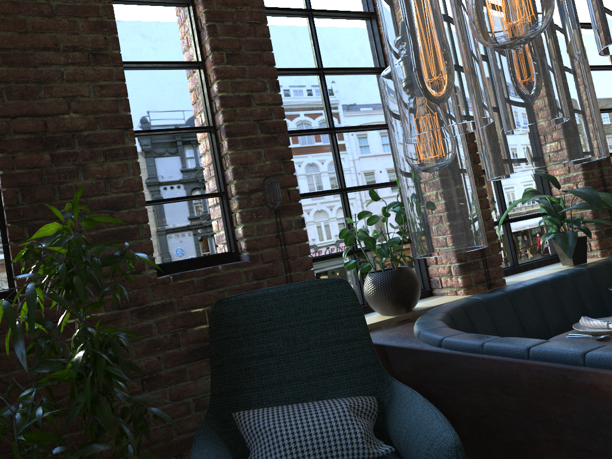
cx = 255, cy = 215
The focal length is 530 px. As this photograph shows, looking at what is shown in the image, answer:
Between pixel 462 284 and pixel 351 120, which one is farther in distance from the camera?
pixel 351 120

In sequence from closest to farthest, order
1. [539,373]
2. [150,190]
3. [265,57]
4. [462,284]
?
[539,373], [150,190], [265,57], [462,284]

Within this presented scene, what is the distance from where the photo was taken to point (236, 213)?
92.3 inches

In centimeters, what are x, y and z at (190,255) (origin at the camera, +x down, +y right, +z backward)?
(18, -29, -234)

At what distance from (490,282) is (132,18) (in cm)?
230

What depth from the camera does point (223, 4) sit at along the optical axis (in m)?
2.42

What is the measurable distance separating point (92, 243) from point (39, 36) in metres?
0.83

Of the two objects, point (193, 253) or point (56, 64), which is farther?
point (193, 253)

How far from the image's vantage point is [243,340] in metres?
2.03

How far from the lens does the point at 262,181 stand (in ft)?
7.79

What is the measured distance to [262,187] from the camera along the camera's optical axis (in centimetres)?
237

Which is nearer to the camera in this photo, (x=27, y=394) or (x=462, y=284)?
(x=27, y=394)

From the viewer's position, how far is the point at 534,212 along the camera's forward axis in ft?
11.7

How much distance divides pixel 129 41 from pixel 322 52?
3.74 feet

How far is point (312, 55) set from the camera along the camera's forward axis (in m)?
2.95

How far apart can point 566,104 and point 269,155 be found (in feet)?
6.84

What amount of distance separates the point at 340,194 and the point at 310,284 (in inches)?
36.2

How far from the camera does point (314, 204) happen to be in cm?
282

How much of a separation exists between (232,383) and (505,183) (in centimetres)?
243

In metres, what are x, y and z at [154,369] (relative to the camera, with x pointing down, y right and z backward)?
(0.60, -0.40, -2.06)

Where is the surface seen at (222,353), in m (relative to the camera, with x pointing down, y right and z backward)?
(0.53, -0.13, -2.03)

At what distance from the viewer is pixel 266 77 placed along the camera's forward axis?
247cm

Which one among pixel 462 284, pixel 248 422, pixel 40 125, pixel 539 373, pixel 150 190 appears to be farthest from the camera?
pixel 462 284
